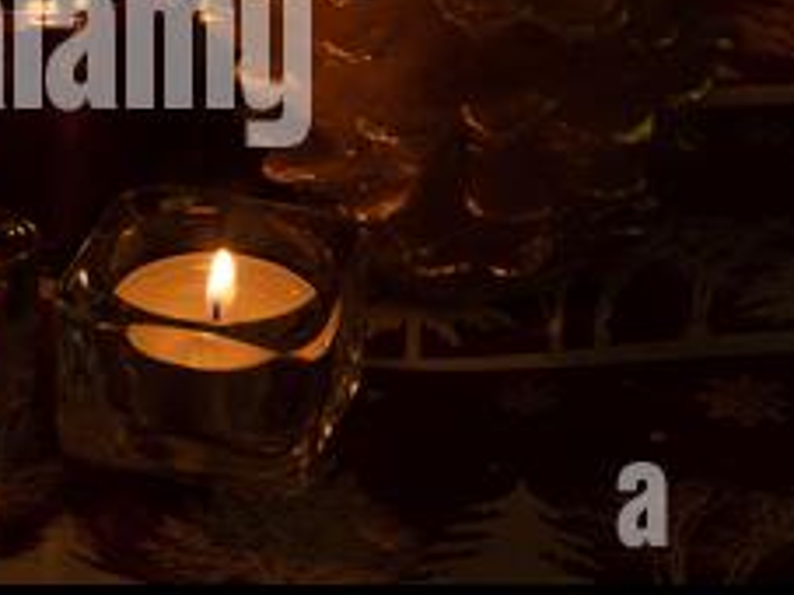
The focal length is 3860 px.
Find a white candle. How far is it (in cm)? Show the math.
Location: (215, 309)
Edges: (117, 295), (334, 316)
Apparent size = sqrt((334 - 117)^2 + (316 - 295)^2) = 218 px
Physical size: about 4.0 cm
Distance = focal length * physical size / apparent size = 3860 * 4.0 / 218 = 70.8 cm
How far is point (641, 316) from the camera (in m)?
0.739
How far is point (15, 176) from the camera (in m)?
0.739
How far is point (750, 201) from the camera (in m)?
0.771
